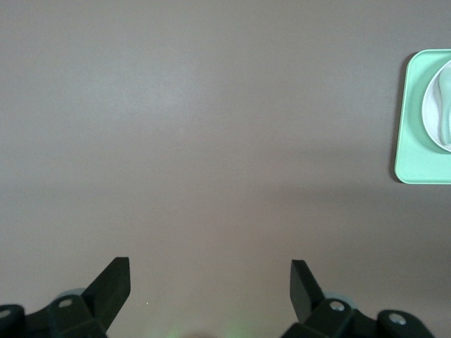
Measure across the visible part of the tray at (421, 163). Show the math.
Physical span ≈ 26.6 cm
Edges: (422, 51), (422, 183)
Span in pixels = 183 - 51 = 132 px
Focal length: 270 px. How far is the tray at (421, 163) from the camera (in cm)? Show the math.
Depth = focal length × physical span / span in pixels = 270 × 26.6 / 132 = 54.4 cm
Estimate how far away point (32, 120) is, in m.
0.595
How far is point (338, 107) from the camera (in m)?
0.560
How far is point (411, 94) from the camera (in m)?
0.542
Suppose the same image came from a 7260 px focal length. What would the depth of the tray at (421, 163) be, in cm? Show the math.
Depth = focal length × physical span / span in pixels = 7260 × 26.6 / 132 = 1463.0 cm
